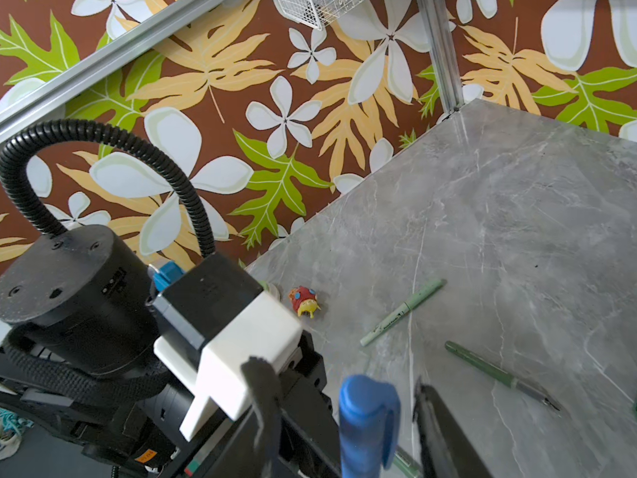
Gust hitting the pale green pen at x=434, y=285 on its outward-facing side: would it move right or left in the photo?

left

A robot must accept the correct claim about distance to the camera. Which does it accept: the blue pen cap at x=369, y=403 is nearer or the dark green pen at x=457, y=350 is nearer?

the blue pen cap is nearer

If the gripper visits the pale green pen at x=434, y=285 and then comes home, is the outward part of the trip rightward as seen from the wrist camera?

yes

